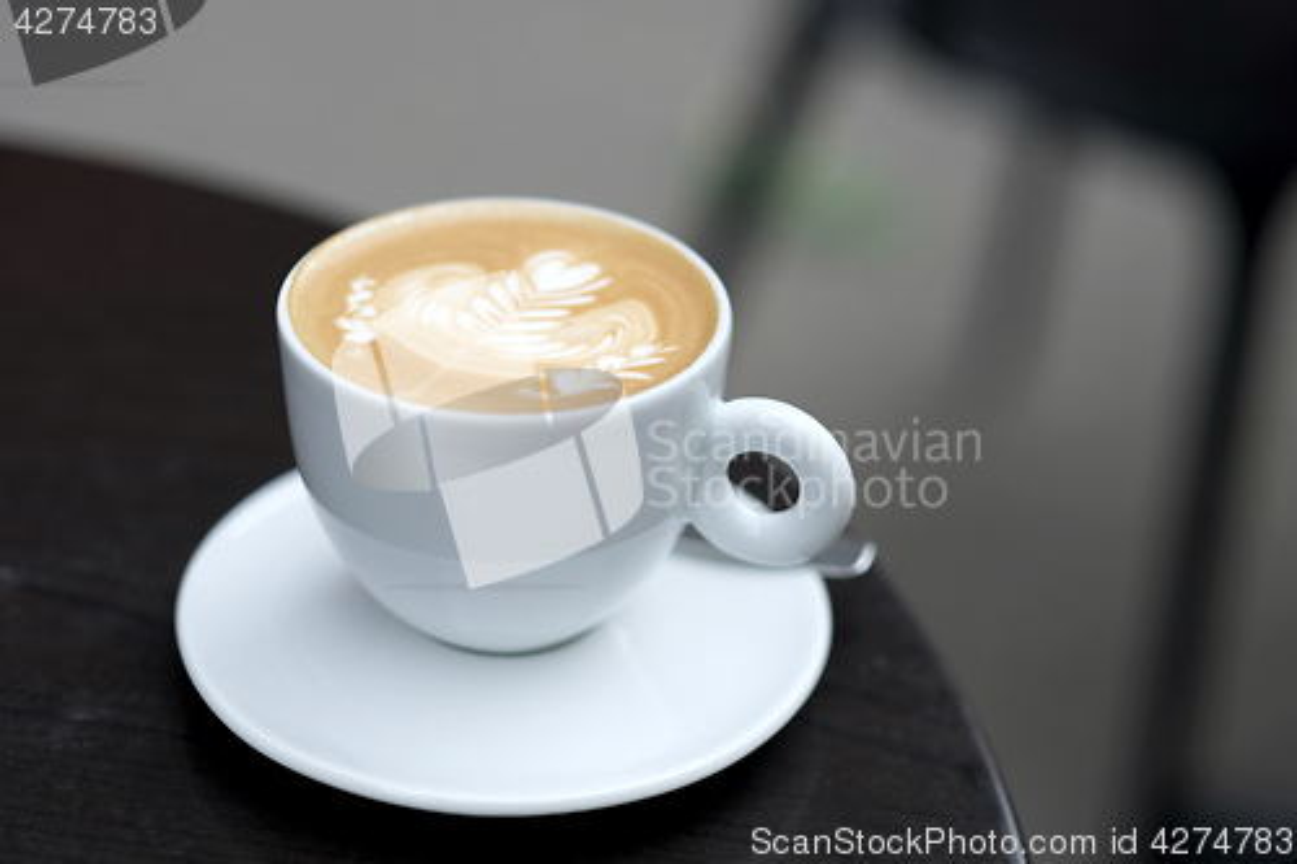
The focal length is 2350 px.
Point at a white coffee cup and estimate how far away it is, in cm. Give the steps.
Position in the image: (553, 494)
Edge pixels: (315, 504), (849, 473)
Size in the image = √((849 − 315)² + (504 − 473)²) = 535 px
Actual size ≈ 11.4 cm
Depth = focal length × actual size / size in the image = 2350 × 11.4 / 535 = 50.1 cm
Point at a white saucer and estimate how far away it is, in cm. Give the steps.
Position in the image: (483, 704)
Edge pixels: (182, 652), (805, 699)
Size in the image = √((805 − 182)² + (699 − 652)²) = 625 px
Actual size ≈ 13.8 cm
Depth = focal length × actual size / size in the image = 2350 × 13.8 / 625 = 51.9 cm
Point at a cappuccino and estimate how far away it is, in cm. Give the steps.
Position in the image: (501, 304)
Edge pixels: (289, 299), (714, 310)
Size in the image = √((714 − 289)² + (310 − 299)²) = 425 px
Actual size ≈ 9.5 cm
Depth = focal length × actual size / size in the image = 2350 × 9.5 / 425 = 52.5 cm
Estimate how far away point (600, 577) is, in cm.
51.1
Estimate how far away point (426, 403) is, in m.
0.484
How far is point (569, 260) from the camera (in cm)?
54.7
